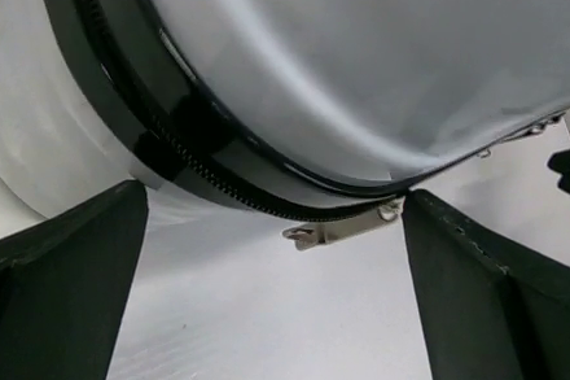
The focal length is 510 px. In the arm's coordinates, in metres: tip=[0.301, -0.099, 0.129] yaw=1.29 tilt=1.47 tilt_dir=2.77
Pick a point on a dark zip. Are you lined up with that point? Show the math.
Dark zip: at (235, 187)
Spot straight below the gripper: (267, 201)
Gap right in the image ~ -0.022 m
Gap up in the image ~ -0.008 m (measured in the arm's xy plane; from this camera angle, the point appears above the landing spot)
Image right, in the arm's axes = (cos(yaw), sin(yaw)) = (cos(1.29), sin(1.29)) = (0.277, 0.961)
Image up, in the arm's axes = (-sin(yaw), cos(yaw)) = (-0.961, 0.277)
Move = gap right * image right + gap up * image up = -0.022 * (0.277, 0.961) + (-0.008) * (-0.961, 0.277) = (0.002, -0.023) m
Target = tip + move = (0.301, -0.099) + (0.002, -0.023) = (0.303, -0.122) m
Distance to move = sqrt(0.002**2 + (-0.023)**2) = 0.023 m
Lined up (within 0.02 m)? 0.023 >= 0.02, so no
